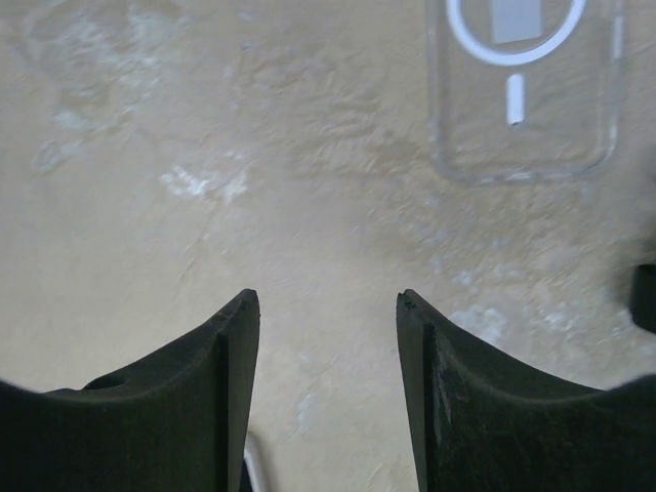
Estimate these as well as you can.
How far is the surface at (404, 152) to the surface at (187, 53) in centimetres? 11.4 centimetres
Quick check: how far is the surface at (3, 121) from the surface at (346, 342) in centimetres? 21.6 centimetres
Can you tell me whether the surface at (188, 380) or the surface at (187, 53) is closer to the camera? the surface at (188, 380)
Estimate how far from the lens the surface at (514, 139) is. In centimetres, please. 19.6 centimetres
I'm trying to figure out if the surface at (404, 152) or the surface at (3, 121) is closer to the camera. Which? the surface at (404, 152)
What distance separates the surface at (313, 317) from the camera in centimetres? 22.6 centimetres
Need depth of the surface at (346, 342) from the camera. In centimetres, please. 22.6 centimetres
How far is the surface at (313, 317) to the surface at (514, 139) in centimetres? 12.6 centimetres
